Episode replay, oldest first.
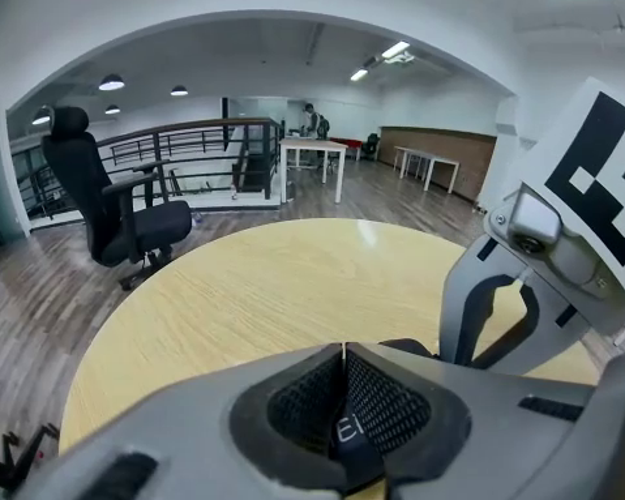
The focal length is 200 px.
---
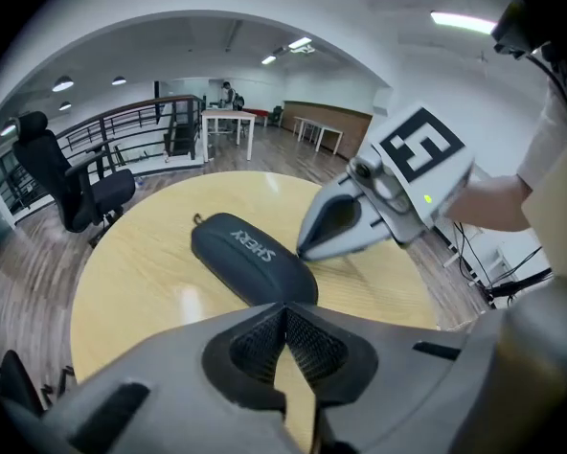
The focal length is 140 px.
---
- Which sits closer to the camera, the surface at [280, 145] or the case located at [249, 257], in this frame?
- The case located at [249, 257]
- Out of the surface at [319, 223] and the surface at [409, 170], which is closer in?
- The surface at [409, 170]
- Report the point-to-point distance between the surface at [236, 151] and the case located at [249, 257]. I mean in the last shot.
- 307 centimeters
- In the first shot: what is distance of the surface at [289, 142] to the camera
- 228 centimeters
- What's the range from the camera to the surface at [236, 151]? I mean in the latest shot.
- 264 centimeters
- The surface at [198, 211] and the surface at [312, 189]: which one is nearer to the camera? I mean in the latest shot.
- The surface at [198, 211]
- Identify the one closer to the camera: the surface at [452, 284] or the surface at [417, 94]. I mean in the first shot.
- The surface at [452, 284]
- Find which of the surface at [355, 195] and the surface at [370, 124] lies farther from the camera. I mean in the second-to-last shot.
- The surface at [370, 124]
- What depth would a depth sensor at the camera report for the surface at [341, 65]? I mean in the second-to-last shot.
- 395 centimeters
